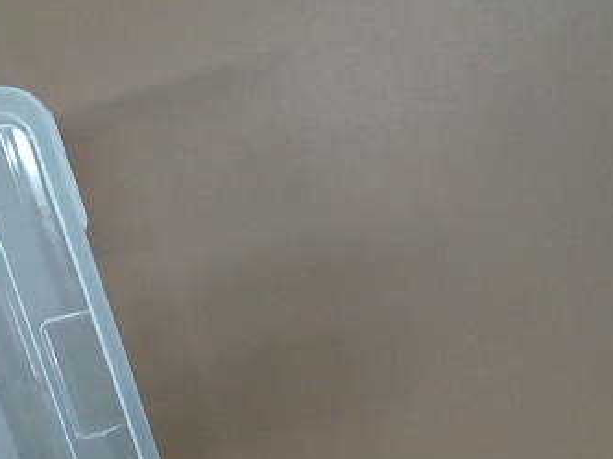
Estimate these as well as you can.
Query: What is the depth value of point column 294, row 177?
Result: 625 mm
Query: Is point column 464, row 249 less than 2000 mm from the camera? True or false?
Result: True
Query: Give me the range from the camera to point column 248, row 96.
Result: 618 mm
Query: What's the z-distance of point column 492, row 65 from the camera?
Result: 617 mm
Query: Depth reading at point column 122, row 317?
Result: 637 mm
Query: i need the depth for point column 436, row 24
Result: 613 mm
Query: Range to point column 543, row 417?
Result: 648 mm
